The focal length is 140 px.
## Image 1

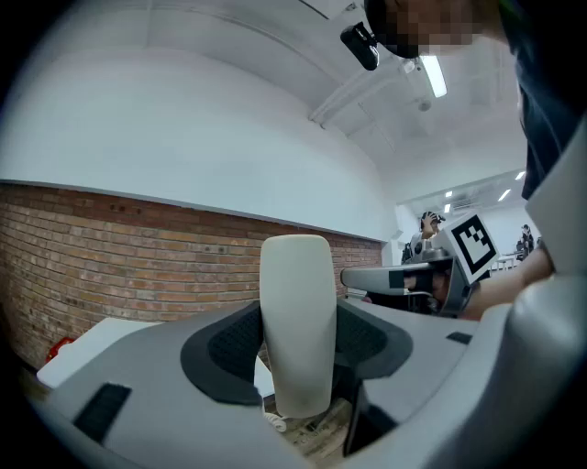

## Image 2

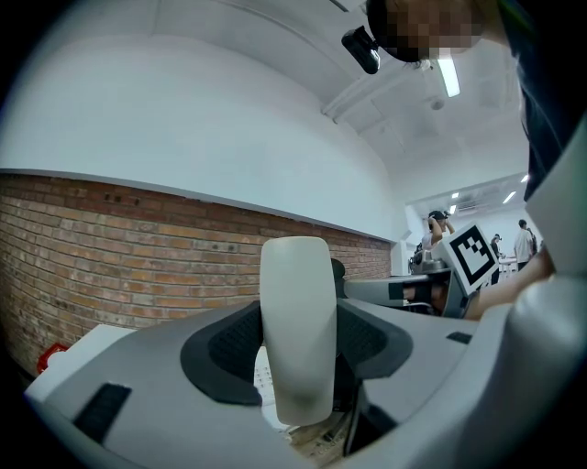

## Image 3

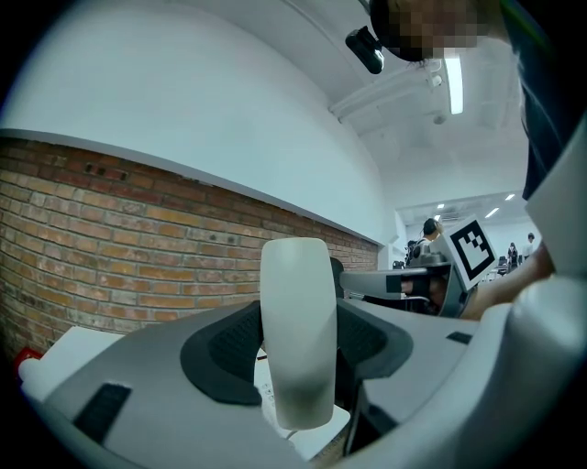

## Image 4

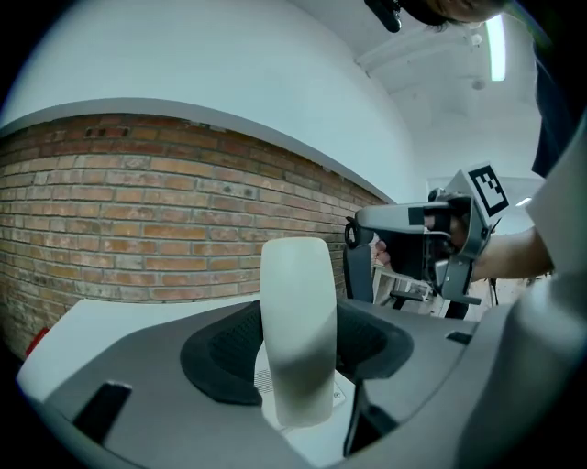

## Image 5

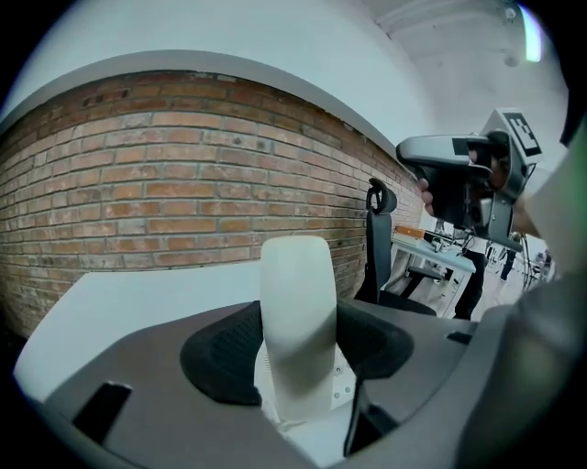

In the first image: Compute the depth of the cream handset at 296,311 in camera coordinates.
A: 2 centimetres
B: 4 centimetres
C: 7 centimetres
C
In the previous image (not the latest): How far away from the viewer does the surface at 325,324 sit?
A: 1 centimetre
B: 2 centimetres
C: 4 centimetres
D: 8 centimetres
D
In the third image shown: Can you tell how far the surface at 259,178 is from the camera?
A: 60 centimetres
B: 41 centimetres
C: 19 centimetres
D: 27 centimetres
A
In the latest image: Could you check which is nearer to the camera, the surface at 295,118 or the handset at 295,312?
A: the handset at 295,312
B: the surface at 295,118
A
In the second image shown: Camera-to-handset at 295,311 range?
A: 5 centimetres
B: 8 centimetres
B
